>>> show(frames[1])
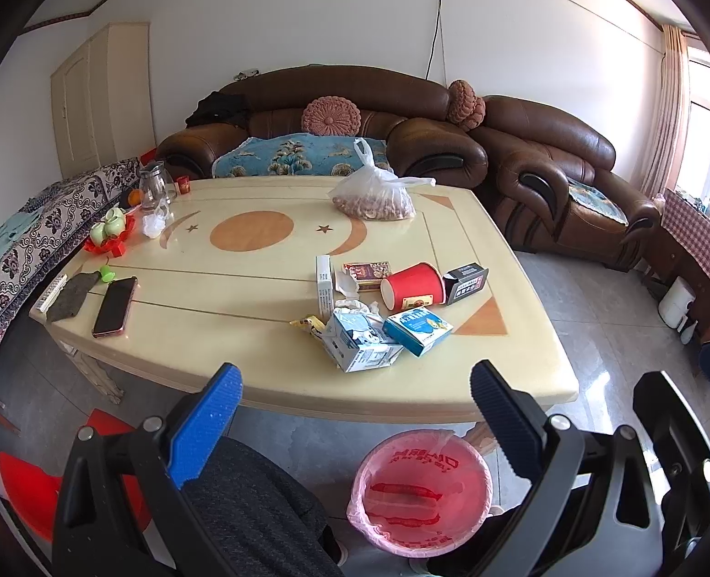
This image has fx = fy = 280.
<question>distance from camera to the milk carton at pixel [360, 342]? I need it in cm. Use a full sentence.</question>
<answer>From the lens, the milk carton at pixel [360, 342] is about 30.8 centimetres away.</answer>
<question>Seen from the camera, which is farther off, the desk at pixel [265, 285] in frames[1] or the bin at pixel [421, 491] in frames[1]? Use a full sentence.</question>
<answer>In terms of distance to the camera, between the desk at pixel [265, 285] in frames[1] and the bin at pixel [421, 491] in frames[1] the larger belongs to the bin.</answer>
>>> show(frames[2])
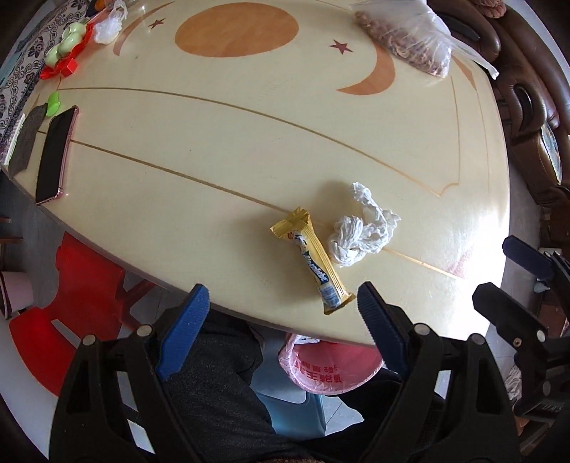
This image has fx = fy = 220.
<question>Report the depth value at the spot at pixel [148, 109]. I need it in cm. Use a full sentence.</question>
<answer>The distance from the camera to the spot at pixel [148, 109] is 21.4 centimetres.</answer>
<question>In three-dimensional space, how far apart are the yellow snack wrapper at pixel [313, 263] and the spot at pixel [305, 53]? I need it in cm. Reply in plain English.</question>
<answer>Straight-line distance, the yellow snack wrapper at pixel [313, 263] to the spot at pixel [305, 53]: 29.1 centimetres.</answer>
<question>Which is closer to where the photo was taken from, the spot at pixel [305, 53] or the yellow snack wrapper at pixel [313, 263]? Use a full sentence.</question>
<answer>In this photo, of the spot at pixel [305, 53] and the yellow snack wrapper at pixel [313, 263], the one closer to the camera is the yellow snack wrapper at pixel [313, 263].</answer>
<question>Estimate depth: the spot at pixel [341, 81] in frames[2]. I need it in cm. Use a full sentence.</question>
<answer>The distance from the camera to the spot at pixel [341, 81] in frames[2] is 24.5 centimetres.</answer>
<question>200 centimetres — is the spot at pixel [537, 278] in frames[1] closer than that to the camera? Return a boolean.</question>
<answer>True</answer>
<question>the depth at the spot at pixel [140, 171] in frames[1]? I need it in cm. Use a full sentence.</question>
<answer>Seen from the camera, the spot at pixel [140, 171] in frames[1] lies at a depth of 64.9 centimetres.</answer>
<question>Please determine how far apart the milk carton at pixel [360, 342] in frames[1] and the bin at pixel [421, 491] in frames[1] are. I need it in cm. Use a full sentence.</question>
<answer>Between the milk carton at pixel [360, 342] in frames[1] and the bin at pixel [421, 491] in frames[1], the distance is 55.4 centimetres.</answer>
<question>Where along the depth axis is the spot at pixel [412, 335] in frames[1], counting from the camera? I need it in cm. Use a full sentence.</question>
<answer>The distance between the camera and the spot at pixel [412, 335] in frames[1] comes out to 32.8 centimetres.</answer>
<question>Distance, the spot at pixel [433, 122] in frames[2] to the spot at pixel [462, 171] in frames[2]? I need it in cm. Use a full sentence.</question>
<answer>The distance from the spot at pixel [433, 122] in frames[2] to the spot at pixel [462, 171] in frames[2] is 9.2 centimetres.</answer>
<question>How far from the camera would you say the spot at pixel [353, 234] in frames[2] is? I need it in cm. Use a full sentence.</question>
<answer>Judging by eye, the spot at pixel [353, 234] in frames[2] is 19.5 centimetres from the camera.</answer>
